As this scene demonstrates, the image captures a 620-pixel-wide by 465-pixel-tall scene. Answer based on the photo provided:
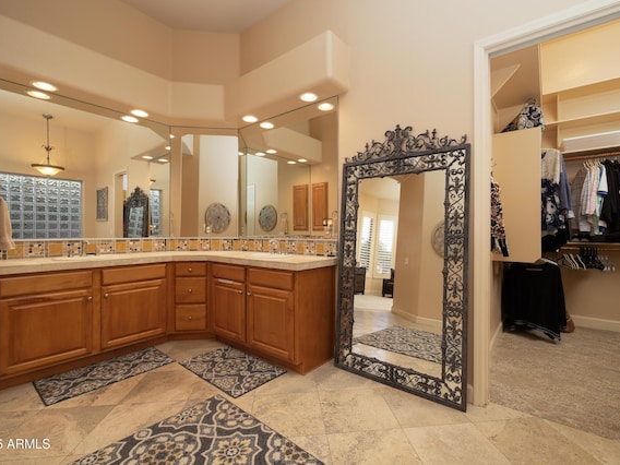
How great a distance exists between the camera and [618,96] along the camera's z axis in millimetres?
3352

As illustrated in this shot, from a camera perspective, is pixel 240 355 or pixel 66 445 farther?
pixel 240 355

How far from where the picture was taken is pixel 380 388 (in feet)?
7.19

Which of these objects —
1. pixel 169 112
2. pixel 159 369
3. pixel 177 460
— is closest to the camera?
pixel 177 460

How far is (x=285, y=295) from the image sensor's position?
2411mm

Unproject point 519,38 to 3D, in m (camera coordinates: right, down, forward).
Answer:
(1.26, -1.17, 1.82)

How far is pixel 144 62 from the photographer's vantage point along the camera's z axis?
11.0 ft

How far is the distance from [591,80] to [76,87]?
5.20 meters

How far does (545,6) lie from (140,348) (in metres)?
3.98

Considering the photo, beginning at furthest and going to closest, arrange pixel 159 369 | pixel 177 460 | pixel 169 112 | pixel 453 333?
pixel 169 112, pixel 159 369, pixel 453 333, pixel 177 460

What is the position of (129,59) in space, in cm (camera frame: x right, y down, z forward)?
(-183, -176, 324)

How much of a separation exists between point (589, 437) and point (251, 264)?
2.42 metres

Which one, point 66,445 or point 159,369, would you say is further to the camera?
point 159,369

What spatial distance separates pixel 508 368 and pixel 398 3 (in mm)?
3046

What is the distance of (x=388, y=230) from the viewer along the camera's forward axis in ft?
7.90

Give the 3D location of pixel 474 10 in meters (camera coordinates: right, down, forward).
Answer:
(1.08, -1.46, 2.00)

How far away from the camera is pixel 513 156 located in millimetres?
2929

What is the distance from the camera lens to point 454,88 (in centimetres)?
208

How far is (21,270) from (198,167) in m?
1.88

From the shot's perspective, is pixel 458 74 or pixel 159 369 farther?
pixel 159 369

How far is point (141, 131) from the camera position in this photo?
339 centimetres

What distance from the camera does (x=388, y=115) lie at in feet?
7.91

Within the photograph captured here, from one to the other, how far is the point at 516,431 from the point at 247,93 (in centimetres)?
335
